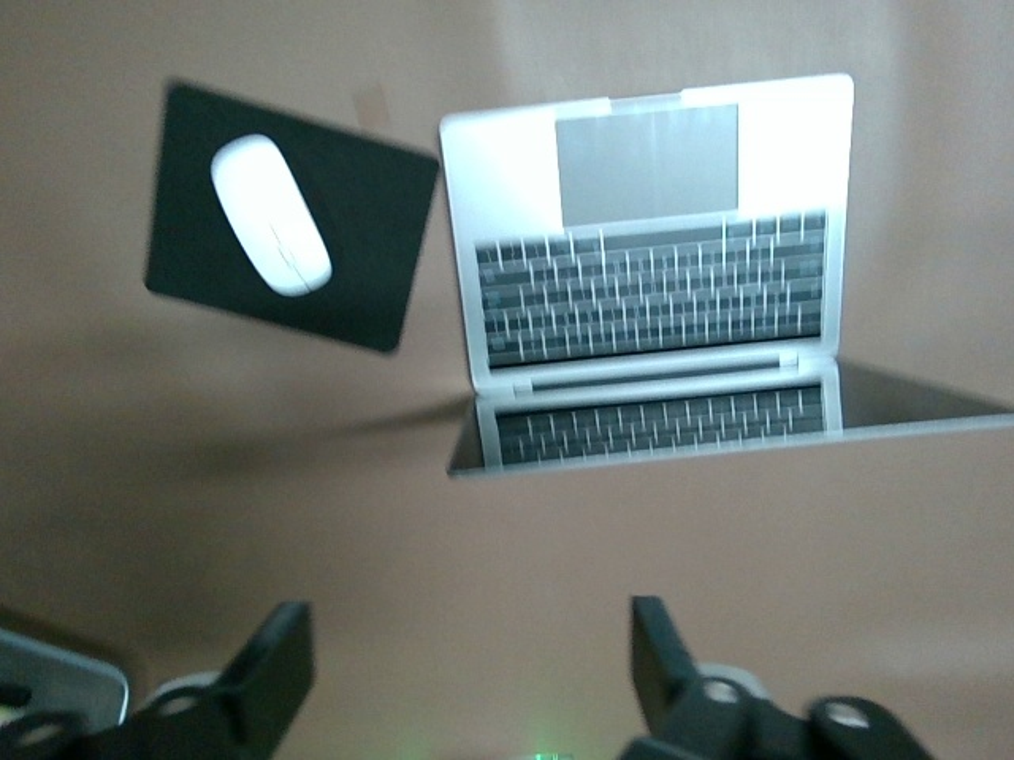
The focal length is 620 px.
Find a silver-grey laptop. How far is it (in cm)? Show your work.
Pixel: (650, 244)
Opposite edges: (461, 293), (841, 254)
Span in pixels = sqrt((841 - 461)^2 + (293 - 254)^2) = 382 px
Actual span: about 29.9 cm
Distance from the camera = focal length * actual span / span in pixels = 620 * 29.9 / 382 = 48.5 cm
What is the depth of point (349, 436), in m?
0.522
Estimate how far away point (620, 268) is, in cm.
47.8
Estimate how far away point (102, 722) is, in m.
0.560
